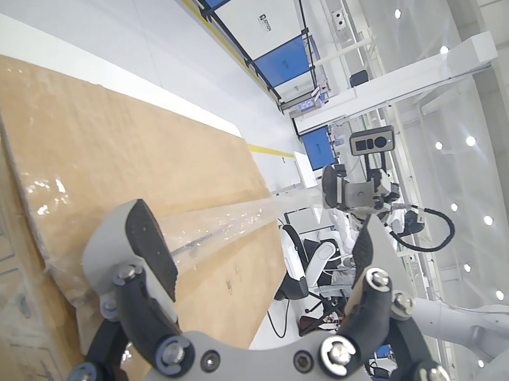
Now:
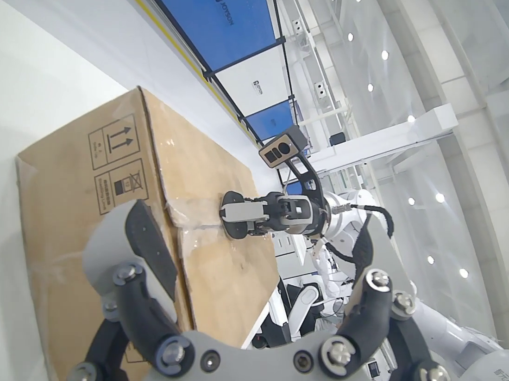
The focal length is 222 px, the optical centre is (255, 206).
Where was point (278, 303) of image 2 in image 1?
[295, 258]
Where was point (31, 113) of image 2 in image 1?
out of view
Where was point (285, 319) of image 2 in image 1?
[303, 274]
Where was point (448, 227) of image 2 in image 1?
[477, 173]
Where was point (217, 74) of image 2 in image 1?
[217, 11]
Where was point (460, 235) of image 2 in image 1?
[490, 182]
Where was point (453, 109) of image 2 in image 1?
[493, 38]
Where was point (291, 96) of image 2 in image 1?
[305, 31]
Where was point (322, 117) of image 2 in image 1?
[341, 53]
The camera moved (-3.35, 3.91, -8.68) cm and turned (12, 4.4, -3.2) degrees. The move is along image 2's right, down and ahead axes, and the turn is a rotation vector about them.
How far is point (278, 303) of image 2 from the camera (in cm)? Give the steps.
Same point in image 1: (295, 258)
Lens distortion: small
Corrected for the turn = (295, 258) rotated by (-12, -4.4, 3.2) degrees = (275, 311)
Parallax in y = 311 - 303 = 8 px, too small to triangulate
Depth by eye ~ 196.5 cm
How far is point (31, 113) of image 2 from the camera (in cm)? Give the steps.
Same point in image 1: out of view, so can't triangulate
Depth by eye ~ 23.6 cm
